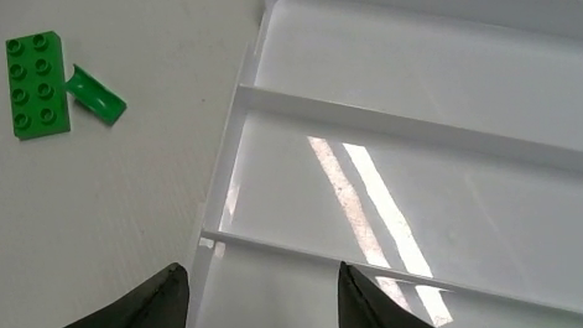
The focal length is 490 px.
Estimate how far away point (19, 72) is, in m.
0.293
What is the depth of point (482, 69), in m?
0.282
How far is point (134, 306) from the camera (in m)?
0.107
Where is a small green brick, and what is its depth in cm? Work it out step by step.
Location: (36, 67)
Opposite edges: (31, 34), (42, 135)
Apparent size = sqrt((42 - 31)**2 + (135 - 34)**2) = 102 px
Actual size ~ 6.4 cm
Depth = focal length * actual size / apparent size = 490 * 6.4 / 102 = 30.7 cm
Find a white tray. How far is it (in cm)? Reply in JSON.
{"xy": [462, 138], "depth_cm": 27.4}
